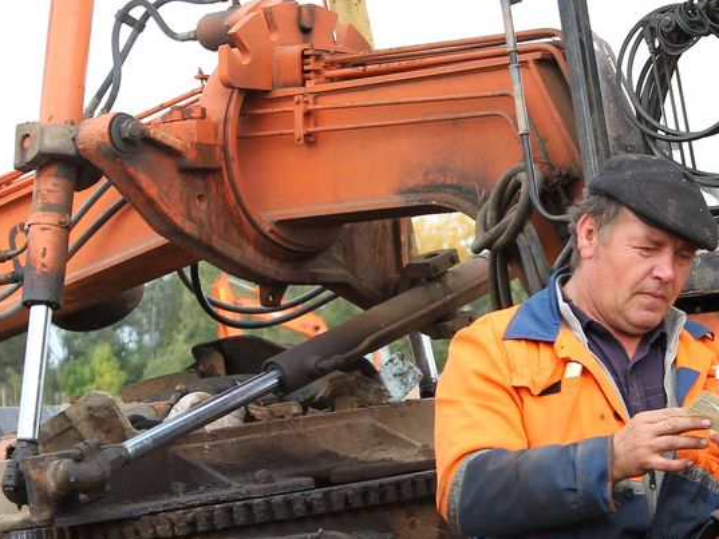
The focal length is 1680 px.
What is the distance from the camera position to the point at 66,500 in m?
4.41

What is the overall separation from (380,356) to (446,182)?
4.68ft

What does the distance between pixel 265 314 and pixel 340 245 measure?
47 cm

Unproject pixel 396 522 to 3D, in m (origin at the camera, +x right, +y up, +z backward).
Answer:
(0.10, -0.70, -4.63)

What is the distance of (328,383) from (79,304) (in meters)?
0.84

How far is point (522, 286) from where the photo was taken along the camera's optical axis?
4.59 meters

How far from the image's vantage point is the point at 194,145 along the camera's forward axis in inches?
189

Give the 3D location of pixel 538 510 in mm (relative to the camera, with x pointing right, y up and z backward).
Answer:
(300, -404, -2799)

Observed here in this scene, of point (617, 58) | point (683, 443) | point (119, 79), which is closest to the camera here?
point (683, 443)

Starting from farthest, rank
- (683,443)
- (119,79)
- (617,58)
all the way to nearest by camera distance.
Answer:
(119,79), (617,58), (683,443)

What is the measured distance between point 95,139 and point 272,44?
667 mm

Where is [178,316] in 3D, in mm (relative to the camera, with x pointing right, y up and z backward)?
(-3715, -967, -34743)

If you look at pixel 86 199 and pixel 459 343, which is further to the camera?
pixel 86 199

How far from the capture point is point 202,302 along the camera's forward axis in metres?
5.29

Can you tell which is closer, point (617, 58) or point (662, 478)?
point (662, 478)

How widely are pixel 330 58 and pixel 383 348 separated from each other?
3.42 ft

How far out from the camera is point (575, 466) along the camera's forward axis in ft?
9.09

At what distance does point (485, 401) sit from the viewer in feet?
9.84

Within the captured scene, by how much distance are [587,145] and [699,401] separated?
144 cm

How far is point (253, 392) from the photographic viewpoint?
488 cm

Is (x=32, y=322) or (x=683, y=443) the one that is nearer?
(x=683, y=443)

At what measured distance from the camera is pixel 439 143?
4707 mm

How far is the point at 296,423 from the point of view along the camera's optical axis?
196 inches
